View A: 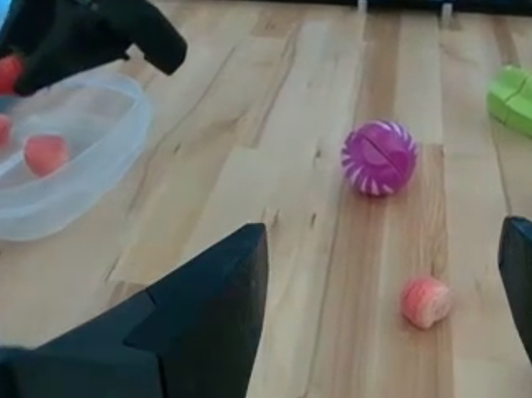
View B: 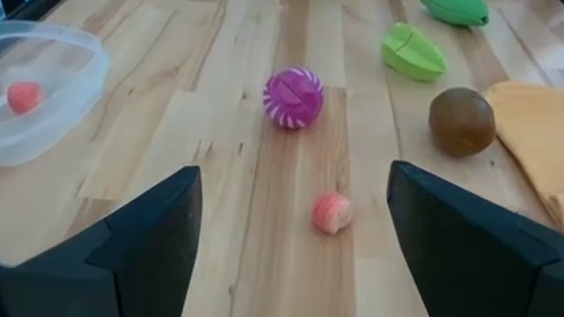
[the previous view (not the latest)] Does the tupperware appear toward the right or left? left
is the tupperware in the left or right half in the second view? left
